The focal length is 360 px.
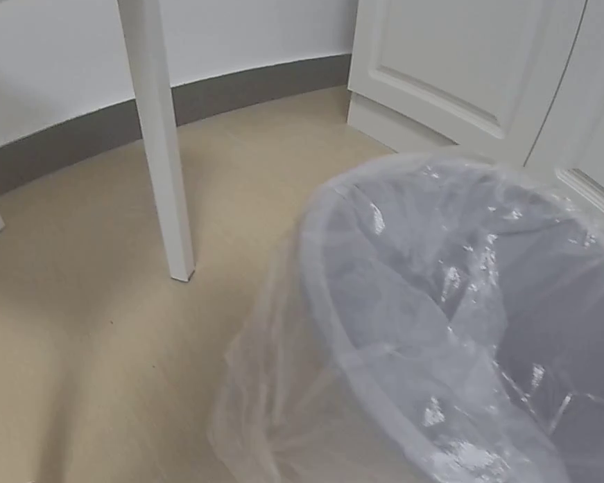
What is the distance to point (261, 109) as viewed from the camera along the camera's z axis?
2.924ft

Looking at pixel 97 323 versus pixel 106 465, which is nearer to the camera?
pixel 106 465

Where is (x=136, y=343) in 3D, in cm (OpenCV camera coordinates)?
(-18.9, 11.5, 36.7)

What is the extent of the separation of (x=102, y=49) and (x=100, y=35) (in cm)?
2.7

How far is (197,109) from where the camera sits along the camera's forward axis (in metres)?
0.800

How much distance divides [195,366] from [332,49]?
0.947 m

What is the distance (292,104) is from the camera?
93.3 centimetres

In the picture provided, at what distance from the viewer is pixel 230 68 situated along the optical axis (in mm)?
808

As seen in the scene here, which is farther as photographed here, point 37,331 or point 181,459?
point 37,331

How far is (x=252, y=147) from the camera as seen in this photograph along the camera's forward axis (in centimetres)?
74.0

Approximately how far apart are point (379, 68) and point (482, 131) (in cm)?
24.3

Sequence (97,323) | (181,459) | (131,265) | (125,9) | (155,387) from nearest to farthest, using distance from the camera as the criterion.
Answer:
(125,9)
(181,459)
(155,387)
(97,323)
(131,265)

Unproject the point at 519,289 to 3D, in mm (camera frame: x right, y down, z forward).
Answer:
(157, 27, 247)

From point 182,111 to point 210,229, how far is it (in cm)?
39.4

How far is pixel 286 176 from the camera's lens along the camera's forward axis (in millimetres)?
669

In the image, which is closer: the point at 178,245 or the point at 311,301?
the point at 311,301

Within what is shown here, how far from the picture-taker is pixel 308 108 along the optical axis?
0.926 metres

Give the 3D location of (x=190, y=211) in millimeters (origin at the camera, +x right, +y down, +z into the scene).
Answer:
(-177, -53, 562)

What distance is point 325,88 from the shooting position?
1.055 m

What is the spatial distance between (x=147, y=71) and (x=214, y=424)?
0.336 m

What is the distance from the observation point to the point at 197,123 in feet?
2.647

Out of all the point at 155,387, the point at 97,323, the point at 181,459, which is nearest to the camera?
the point at 181,459

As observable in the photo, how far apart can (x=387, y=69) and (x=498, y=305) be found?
1.970 ft
